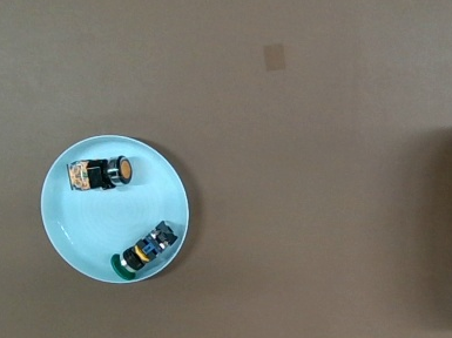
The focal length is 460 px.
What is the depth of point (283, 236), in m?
0.569
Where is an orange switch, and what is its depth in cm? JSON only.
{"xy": [100, 175], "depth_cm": 53.5}
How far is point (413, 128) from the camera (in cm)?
53.8
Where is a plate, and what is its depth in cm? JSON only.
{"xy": [81, 225], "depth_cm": 57.7}
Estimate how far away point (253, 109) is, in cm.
54.5
